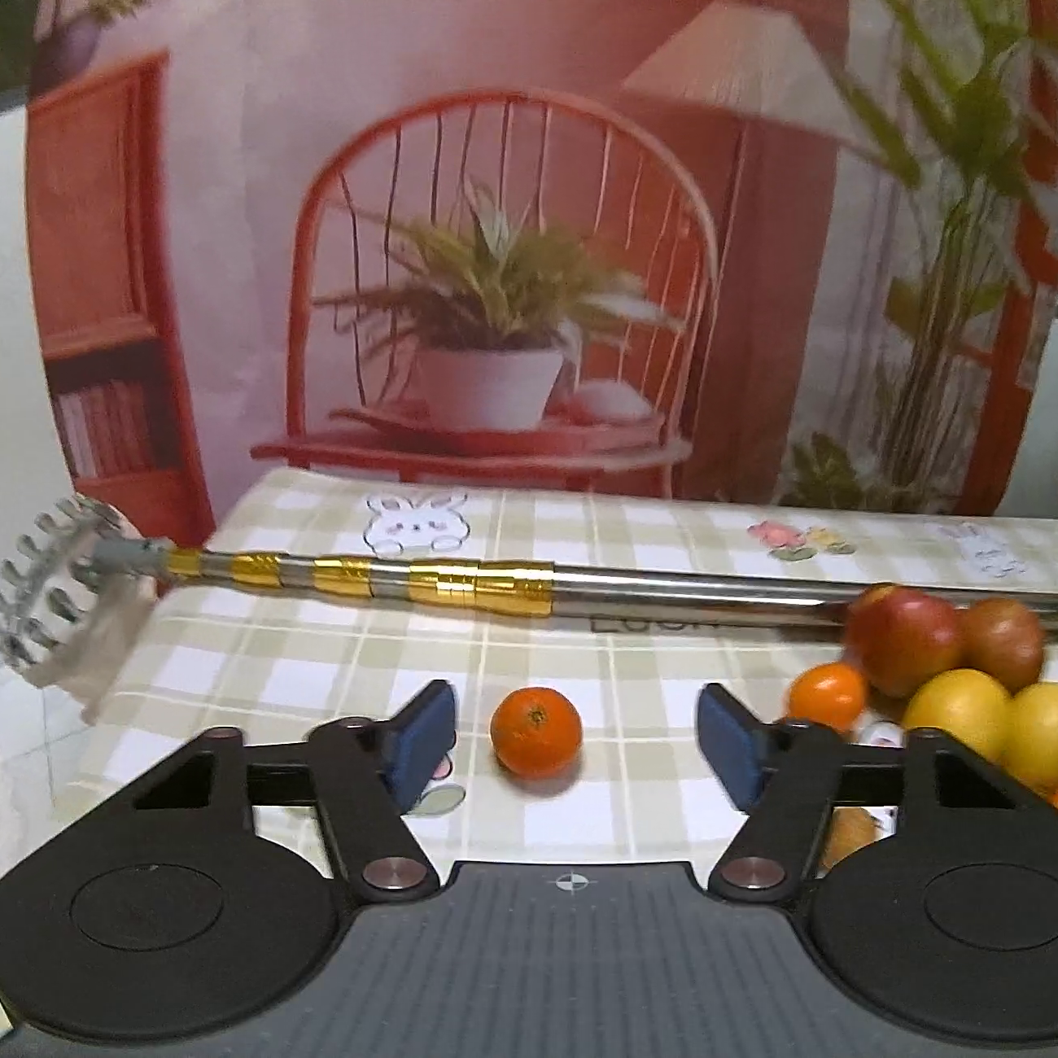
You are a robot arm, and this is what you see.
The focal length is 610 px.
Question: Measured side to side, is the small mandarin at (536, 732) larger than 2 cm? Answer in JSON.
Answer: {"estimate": true}

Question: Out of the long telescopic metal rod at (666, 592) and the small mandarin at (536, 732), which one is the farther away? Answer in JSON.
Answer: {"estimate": "long telescopic metal rod"}

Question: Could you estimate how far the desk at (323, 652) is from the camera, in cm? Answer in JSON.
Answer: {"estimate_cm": 29.5}

